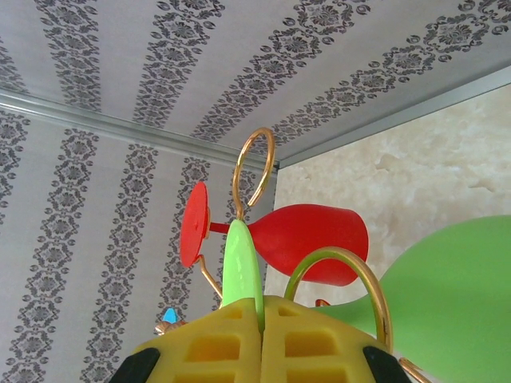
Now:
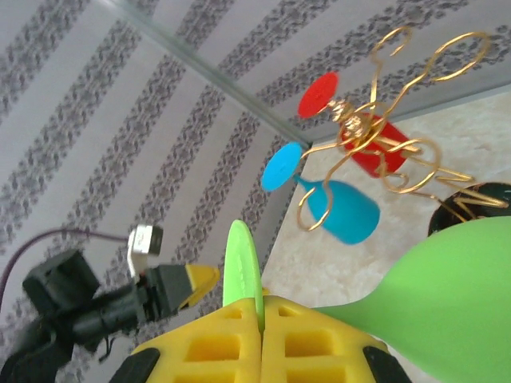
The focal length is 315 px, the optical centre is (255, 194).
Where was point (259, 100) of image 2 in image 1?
[198, 140]
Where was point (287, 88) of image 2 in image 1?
[221, 124]
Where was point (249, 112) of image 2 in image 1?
[192, 156]
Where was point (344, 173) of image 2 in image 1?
hidden
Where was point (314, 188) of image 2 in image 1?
hidden
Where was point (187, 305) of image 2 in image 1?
out of view
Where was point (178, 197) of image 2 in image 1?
[136, 287]
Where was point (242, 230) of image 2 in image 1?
moved
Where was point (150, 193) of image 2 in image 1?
[100, 296]
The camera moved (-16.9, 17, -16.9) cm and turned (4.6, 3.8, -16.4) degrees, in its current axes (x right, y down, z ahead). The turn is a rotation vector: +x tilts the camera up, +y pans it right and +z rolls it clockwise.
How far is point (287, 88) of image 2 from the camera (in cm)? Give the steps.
In image 1: (221, 124)
Lens distortion: small
With the camera's turn undone = (221, 124) rotated by (-4.6, -3.8, 16.4) degrees = (218, 140)
Shift in x = 218 − 287 = -69 px
Pixels from centre = 218 − 255 = -37 px
Depth = (focal length × move right − pixels from centre × move ahead) / shift = (315 × (-16.9) − (-37) × (-16.9)) / (-69) = (-5323.5 − 625.3) / (-69) = -5948.8 / (-69) = 86.2 cm
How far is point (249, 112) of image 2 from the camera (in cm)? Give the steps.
In image 1: (192, 156)
Lens distortion: small
With the camera's turn undone = (192, 156) rotated by (-4.6, -3.8, 16.4) degrees = (181, 161)
Shift in x = 181 − 249 = -68 px
Pixels from centre = 181 − 255 = -74 px
Depth = (focal length × move right − pixels from centre × move ahead) / shift = (315 × (-16.9) − (-74) × (-16.9)) / (-68) = (-5323.5 − 1250.6) / (-68) = -6574.1 / (-68) = 96.7 cm
